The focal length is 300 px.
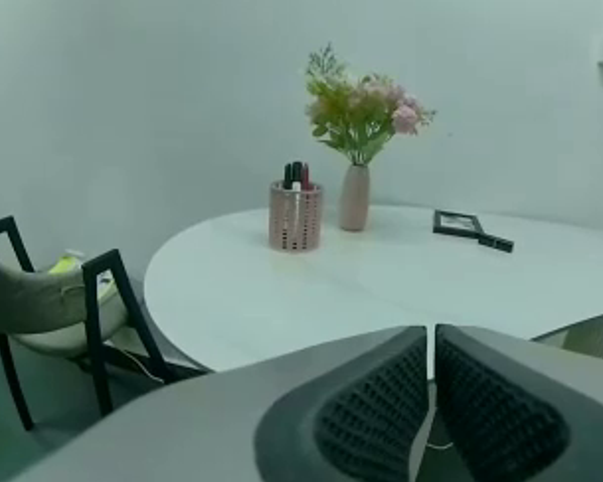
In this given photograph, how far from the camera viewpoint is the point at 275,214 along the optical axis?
0.520 m

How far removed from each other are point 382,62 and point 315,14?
0.807 feet

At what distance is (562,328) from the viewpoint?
0.284m

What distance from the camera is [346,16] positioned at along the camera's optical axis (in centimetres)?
71.6

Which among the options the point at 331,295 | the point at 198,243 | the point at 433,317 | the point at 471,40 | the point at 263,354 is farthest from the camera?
the point at 471,40

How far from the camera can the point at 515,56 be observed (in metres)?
0.627

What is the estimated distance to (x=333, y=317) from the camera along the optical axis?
35.5cm

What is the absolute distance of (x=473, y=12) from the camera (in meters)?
0.618

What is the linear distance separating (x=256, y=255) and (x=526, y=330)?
0.403m

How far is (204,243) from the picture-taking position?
1.759ft

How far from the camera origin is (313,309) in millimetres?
371

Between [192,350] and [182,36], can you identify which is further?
[182,36]

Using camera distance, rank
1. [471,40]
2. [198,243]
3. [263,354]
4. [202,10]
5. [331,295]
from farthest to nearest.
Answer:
[202,10] → [471,40] → [198,243] → [331,295] → [263,354]

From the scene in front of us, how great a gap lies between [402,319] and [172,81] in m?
0.945

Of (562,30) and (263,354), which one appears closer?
(263,354)

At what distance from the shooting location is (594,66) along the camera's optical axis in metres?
0.550

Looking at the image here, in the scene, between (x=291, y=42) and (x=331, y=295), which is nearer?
(x=331, y=295)

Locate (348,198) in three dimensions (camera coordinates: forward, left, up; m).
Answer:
(0.616, -0.094, 0.086)

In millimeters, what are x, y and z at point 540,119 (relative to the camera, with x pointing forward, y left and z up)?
(668, -723, 371)

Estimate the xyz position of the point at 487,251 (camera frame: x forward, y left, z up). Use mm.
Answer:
(525, -364, -35)

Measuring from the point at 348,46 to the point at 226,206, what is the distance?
597 mm

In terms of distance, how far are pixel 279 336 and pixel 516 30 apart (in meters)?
1.018

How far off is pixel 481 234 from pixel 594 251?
12.28 inches
